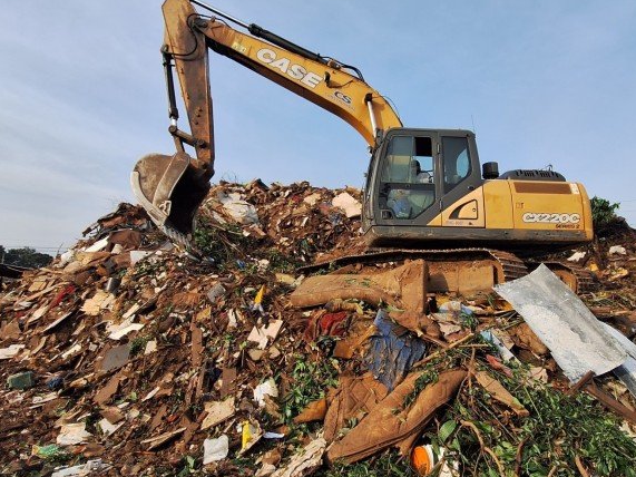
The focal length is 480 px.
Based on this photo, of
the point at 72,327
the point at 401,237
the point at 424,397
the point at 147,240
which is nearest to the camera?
the point at 424,397

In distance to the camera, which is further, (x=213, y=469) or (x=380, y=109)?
(x=380, y=109)

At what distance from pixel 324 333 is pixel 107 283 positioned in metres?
4.33

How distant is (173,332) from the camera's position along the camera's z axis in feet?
19.9

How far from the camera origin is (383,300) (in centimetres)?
540

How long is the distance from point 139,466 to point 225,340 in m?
1.69

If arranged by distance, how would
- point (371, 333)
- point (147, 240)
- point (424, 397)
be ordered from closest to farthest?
point (424, 397) → point (371, 333) → point (147, 240)

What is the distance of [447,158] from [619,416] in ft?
11.6

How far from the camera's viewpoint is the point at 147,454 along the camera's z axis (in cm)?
440

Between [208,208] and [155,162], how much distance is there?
374 cm

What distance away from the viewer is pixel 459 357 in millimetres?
4327

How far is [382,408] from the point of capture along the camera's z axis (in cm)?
399

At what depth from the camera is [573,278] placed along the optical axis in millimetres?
5849

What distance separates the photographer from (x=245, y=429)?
436cm

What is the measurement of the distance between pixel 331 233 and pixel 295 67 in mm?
4208

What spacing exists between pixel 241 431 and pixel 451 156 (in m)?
4.13

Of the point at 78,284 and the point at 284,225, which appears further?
the point at 284,225

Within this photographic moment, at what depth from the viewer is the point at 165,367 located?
5.63 m

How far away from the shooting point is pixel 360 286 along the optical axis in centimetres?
563

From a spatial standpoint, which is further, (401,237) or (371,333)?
(401,237)

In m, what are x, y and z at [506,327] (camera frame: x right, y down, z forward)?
(1.95, 0.92, 4.79)

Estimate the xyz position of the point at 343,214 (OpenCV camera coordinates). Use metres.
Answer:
(0.61, -0.55, 10.98)

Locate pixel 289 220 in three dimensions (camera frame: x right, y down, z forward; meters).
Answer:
(-0.62, -0.41, 10.64)
